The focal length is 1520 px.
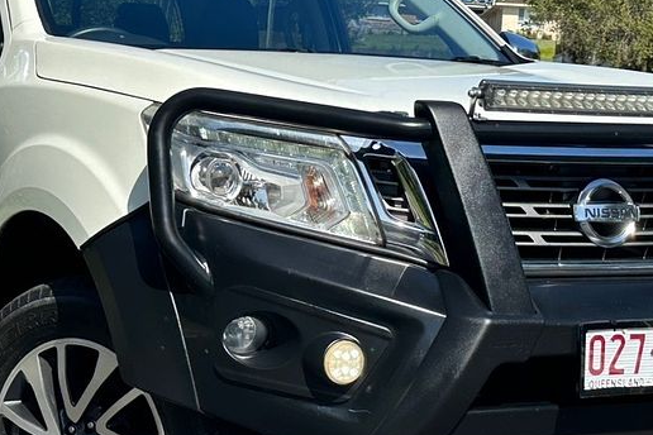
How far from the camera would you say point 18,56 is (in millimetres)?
4433

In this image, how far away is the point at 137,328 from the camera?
142 inches

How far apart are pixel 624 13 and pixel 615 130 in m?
48.9

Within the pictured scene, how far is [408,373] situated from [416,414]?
92 millimetres

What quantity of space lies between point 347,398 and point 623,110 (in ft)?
3.23

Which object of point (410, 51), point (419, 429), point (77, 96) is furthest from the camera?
point (410, 51)

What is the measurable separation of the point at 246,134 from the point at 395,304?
0.55 metres

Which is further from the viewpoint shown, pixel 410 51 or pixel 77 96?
pixel 410 51

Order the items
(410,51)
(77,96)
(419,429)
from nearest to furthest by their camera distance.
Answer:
(419,429) < (77,96) < (410,51)

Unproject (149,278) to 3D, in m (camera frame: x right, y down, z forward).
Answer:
(-0.42, 0.15, 3.60)

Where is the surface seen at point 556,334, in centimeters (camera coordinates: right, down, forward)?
(52, 26, 342)

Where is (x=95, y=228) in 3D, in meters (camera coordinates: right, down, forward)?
(-0.57, 0.03, 3.77)

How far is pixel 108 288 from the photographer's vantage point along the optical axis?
12.1 feet

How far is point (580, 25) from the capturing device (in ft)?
176

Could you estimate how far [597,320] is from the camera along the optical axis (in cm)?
348

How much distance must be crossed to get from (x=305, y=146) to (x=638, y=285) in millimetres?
869

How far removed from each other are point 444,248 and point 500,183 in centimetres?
25

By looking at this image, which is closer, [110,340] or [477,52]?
[110,340]

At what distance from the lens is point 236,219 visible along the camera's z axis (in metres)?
3.49

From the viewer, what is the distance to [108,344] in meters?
3.84

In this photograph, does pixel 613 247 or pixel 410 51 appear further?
pixel 410 51

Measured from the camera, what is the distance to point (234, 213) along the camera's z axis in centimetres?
349

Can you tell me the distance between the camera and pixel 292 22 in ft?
16.4
